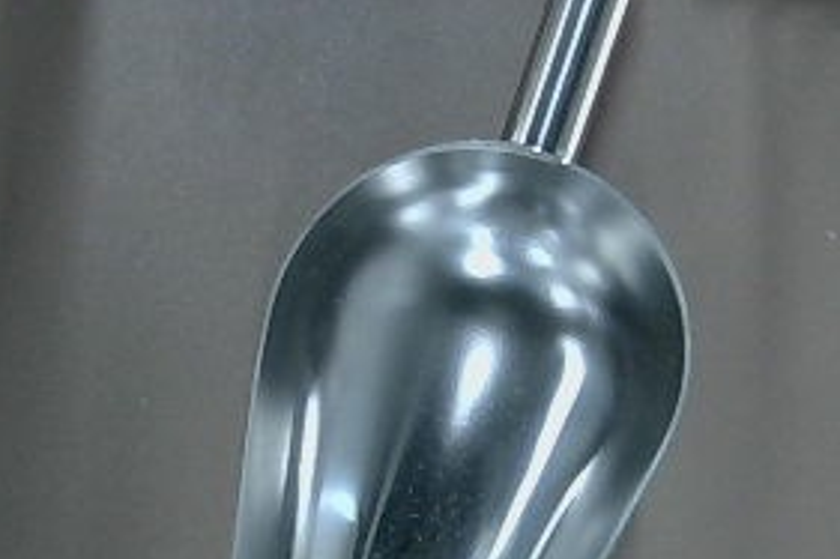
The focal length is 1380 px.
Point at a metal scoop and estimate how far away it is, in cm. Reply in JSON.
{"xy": [464, 479], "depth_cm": 32.6}
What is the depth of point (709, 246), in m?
0.362
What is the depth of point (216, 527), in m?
0.351
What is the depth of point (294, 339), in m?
0.318
